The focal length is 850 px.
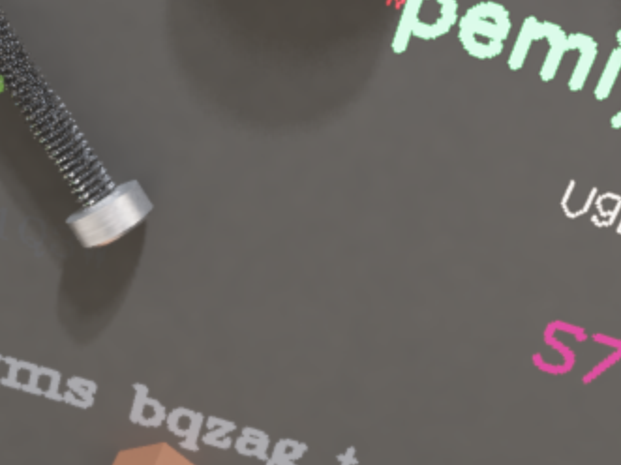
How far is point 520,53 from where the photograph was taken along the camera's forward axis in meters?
0.154

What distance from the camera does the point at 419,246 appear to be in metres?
0.172

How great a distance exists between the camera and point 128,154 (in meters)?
0.171

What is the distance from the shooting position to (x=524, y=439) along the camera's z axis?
0.187 m

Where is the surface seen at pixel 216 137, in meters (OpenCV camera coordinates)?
(-0.018, -0.018, 0.167)

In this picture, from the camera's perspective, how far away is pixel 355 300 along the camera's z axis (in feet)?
0.584

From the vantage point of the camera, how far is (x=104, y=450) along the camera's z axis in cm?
20.0

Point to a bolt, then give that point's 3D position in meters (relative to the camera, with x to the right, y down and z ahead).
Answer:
[77, 162], at (-0.043, -0.013, 0.162)

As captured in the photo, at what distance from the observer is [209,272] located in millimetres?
179

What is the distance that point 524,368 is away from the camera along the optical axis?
18.0 centimetres
